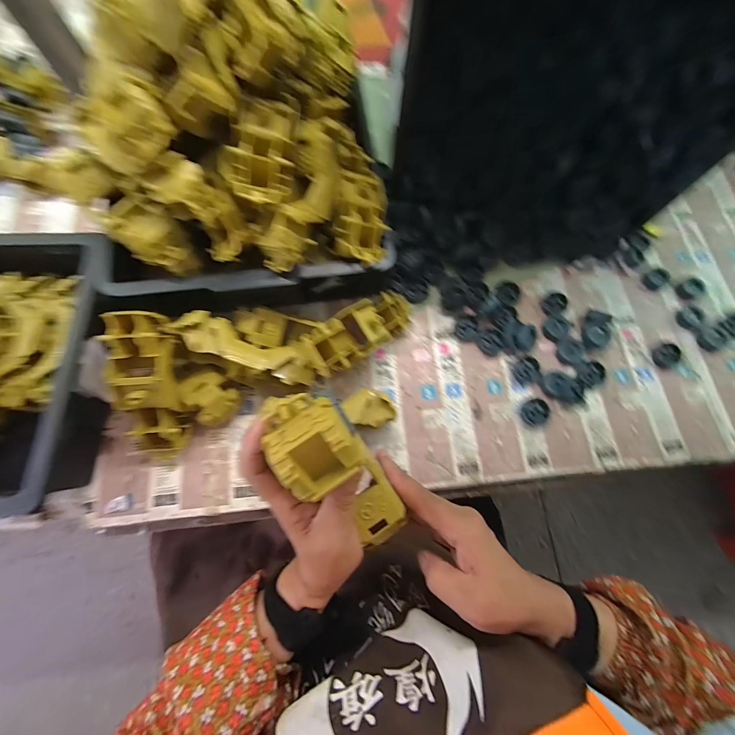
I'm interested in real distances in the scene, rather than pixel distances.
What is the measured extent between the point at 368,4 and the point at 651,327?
0.803 meters

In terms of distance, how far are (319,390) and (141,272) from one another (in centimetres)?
26.1

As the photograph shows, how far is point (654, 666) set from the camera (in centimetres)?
24.6

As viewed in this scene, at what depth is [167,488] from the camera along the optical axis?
1.311ft

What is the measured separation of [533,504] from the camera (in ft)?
3.387

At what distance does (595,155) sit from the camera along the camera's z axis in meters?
0.438

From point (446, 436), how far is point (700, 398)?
0.351 m

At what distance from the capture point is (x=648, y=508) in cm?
94.2

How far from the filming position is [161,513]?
39.1 cm

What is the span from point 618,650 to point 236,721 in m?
0.297

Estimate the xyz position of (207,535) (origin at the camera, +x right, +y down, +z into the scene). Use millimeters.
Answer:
(-273, 288, 553)

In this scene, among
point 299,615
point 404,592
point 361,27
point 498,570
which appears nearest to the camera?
point 498,570

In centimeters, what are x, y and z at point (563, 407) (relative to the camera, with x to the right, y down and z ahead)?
(26.6, 5.5, 43.9)

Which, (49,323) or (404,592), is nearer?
(404,592)

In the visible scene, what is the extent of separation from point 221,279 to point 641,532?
1399 mm

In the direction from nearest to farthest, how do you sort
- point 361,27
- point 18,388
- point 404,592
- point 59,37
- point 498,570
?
point 498,570, point 404,592, point 18,388, point 59,37, point 361,27

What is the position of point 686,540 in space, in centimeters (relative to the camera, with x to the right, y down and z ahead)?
(93.4, 50.5, 94.6)

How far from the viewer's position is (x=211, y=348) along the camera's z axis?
0.372 metres

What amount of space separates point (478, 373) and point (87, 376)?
486 millimetres

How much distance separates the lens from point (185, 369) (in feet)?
1.398

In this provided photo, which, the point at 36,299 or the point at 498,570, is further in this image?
the point at 36,299

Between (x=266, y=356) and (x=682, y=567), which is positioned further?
(x=682, y=567)

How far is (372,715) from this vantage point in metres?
0.228
